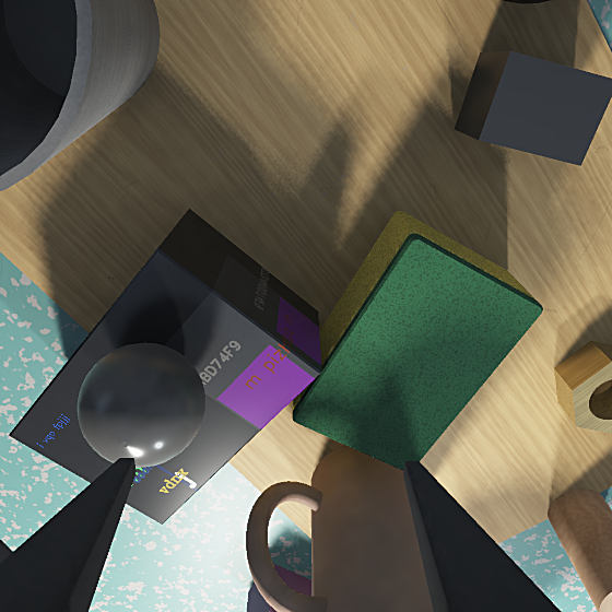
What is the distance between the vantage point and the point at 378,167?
0.226m

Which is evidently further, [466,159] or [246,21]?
[466,159]

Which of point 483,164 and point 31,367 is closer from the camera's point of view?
point 483,164

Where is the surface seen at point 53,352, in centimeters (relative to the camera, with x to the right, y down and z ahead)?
(-12.9, 2.4, 26.6)

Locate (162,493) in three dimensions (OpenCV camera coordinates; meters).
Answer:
(-0.063, 0.082, 0.230)

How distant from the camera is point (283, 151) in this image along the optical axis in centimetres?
22.3

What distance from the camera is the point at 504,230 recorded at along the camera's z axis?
0.238 metres

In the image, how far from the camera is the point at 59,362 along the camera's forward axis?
0.882ft

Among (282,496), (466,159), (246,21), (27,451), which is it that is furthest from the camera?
(27,451)

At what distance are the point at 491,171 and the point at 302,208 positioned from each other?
3.29 inches

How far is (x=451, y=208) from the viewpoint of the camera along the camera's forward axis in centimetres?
23.4

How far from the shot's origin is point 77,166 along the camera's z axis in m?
0.226

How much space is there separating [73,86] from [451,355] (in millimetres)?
168

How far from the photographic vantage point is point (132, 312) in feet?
0.631

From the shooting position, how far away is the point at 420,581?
212 mm

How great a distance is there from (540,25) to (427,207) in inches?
3.17

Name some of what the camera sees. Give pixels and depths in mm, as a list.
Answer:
- mug (345, 540): 234 mm
- sponge (412, 342): 216 mm
- box (222, 338): 197 mm
- ball (141, 404): 163 mm
- block (533, 105): 184 mm
- nut (580, 385): 249 mm

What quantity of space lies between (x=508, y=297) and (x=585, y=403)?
0.088 m
